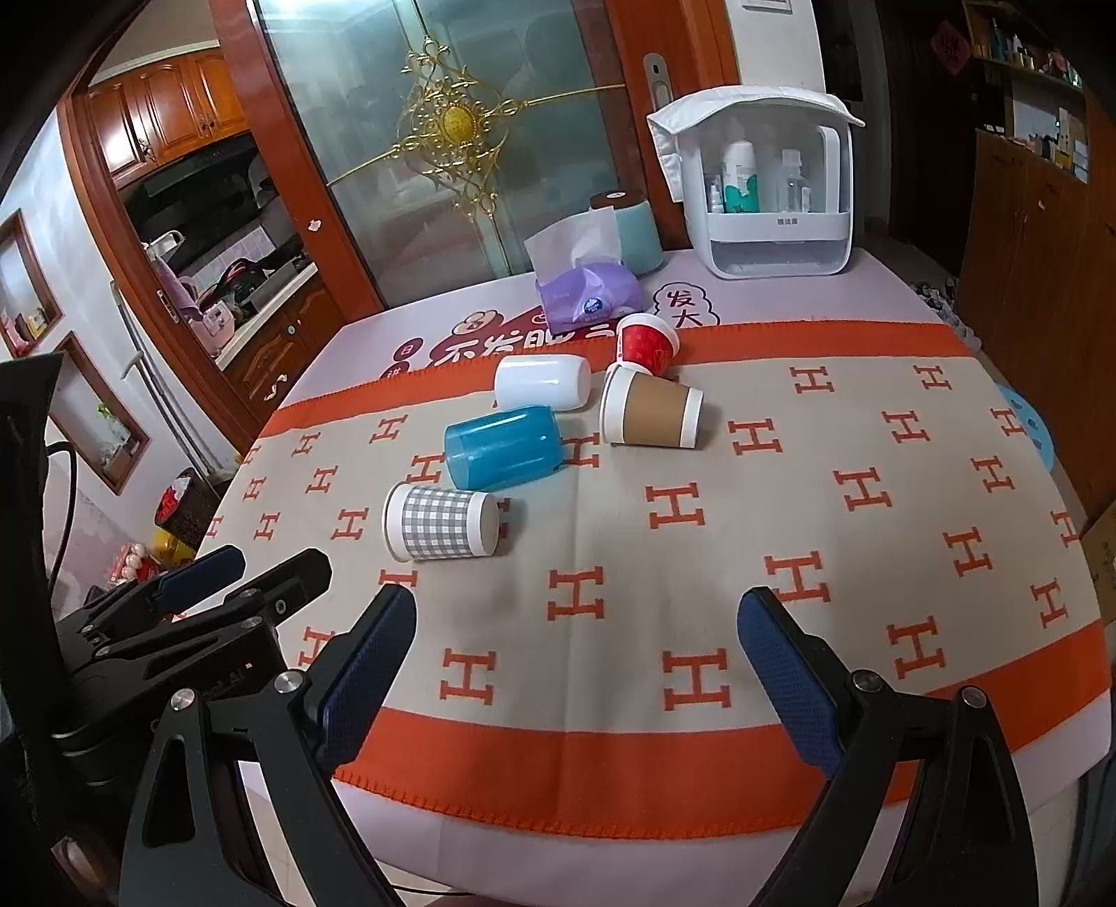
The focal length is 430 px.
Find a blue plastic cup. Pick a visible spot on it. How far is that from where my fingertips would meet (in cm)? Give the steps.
Where the fingertips would meet: at (580, 597), depth ~ 12.9 cm
Blue plastic cup: at (506, 448), depth ~ 39.3 cm
Forward = object depth - fingertip depth = 39.3 - 12.9 = 26.4 cm
Right of the fingertips ~ -6.7 cm
Down from the fingertips ~ -6.5 cm
Distance = sqrt(forward**2 + right**2 + down**2) = sqrt(26.4**2 + (-6.7)**2 + (-6.5)**2) = 28.0 cm
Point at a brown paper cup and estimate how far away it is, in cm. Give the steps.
Pixel: (641, 407)
Edge pixels: (601, 402), (698, 417)
Span in the image = sqrt((698 - 601)**2 + (417 - 402)**2) = 98 px
True span ~ 8.7 cm
Depth = focal length * true span / span in the image = 430 * 8.7 / 98 = 38.2 cm
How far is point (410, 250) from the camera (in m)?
0.77
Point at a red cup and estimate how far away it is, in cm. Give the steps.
Pixel: (645, 338)
Edge pixels: (616, 332), (676, 354)
Span in the image = sqrt((676 - 616)**2 + (354 - 332)**2) = 64 px
True span ~ 6.9 cm
Depth = focal length * true span / span in the image = 430 * 6.9 / 64 = 46.4 cm
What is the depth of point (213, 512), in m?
1.16
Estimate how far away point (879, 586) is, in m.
0.27
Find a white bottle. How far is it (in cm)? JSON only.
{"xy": [796, 190], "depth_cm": 47.7}
